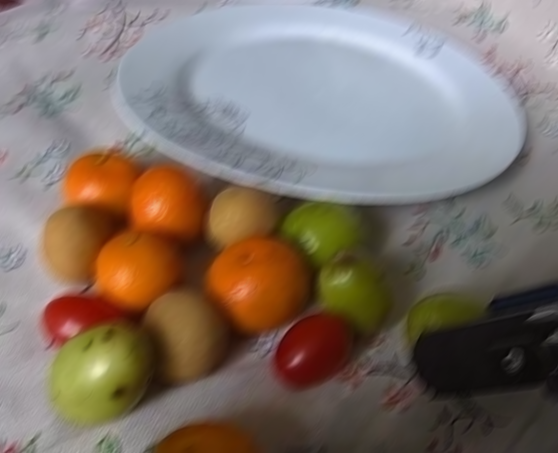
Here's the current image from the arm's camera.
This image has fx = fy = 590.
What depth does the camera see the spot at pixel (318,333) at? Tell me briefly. Roughly 0.182 m from the viewpoint.
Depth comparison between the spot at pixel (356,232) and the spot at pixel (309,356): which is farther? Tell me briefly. The spot at pixel (356,232), by depth.
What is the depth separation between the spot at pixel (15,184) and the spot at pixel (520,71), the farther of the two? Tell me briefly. 0.123 m farther.
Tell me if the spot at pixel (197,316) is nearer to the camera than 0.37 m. Yes
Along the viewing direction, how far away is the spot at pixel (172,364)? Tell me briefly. Looks like 0.170 m.
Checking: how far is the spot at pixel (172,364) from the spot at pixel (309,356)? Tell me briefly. Best guess: 0.042 m.
